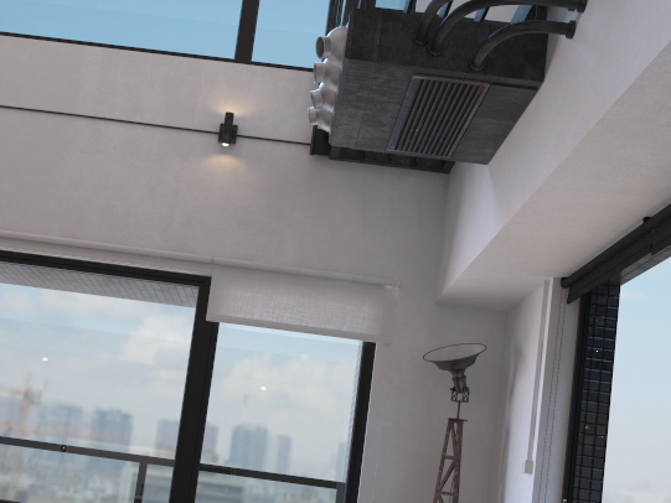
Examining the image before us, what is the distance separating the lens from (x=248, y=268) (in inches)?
242

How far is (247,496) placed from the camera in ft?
19.5

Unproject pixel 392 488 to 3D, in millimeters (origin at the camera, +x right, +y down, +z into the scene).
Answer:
(310, 1286, 5932)

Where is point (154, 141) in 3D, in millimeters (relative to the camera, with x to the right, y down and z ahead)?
(-1033, -626, 6272)

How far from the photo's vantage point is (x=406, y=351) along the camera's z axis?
6100 mm

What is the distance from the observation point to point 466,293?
19.0 feet

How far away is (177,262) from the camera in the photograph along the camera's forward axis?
6.12 m

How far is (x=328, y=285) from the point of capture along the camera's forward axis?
20.2 ft

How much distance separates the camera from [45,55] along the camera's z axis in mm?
6344

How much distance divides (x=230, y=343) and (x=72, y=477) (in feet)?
3.77

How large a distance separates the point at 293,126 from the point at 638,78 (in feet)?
11.7

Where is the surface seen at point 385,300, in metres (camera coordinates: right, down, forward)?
(0.27, 0.27, 6.14)

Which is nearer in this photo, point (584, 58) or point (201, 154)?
point (584, 58)

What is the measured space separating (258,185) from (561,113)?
2780 millimetres

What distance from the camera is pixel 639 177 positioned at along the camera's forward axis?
12.1 ft

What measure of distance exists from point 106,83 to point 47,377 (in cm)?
172

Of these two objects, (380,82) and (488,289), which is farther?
(488,289)

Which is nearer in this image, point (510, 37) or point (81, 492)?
point (510, 37)

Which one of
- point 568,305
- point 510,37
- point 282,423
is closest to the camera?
point 510,37

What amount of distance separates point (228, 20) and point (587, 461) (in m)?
3.26

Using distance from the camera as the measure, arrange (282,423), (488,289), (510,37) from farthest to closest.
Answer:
(282,423) → (488,289) → (510,37)

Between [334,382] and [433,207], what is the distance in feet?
3.71

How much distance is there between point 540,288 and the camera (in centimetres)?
546
